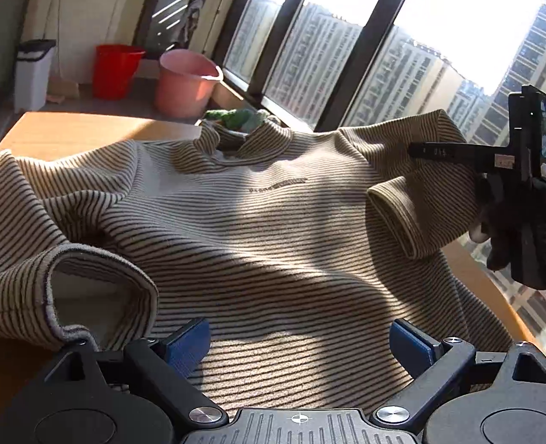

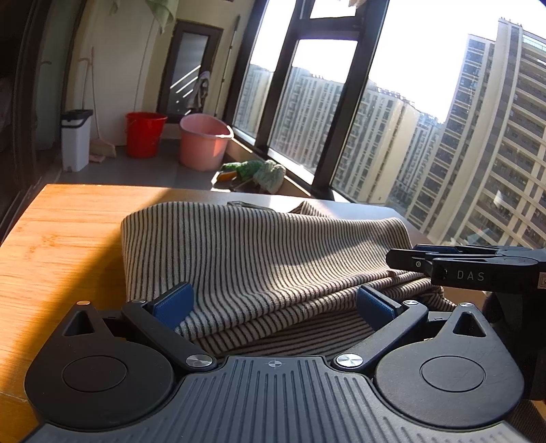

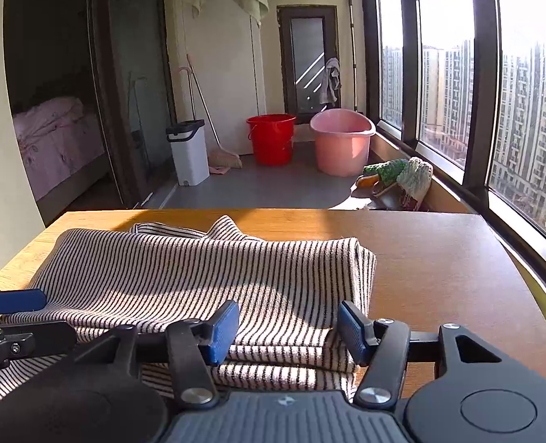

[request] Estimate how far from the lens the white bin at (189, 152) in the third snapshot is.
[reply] 1.77 metres
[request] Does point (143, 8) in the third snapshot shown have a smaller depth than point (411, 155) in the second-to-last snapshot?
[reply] No
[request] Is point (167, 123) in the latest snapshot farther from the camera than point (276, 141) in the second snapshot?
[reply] Yes
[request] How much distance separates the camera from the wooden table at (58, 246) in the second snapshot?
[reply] 0.17 metres
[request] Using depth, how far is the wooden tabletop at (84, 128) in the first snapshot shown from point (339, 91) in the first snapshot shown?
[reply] 1.21 metres
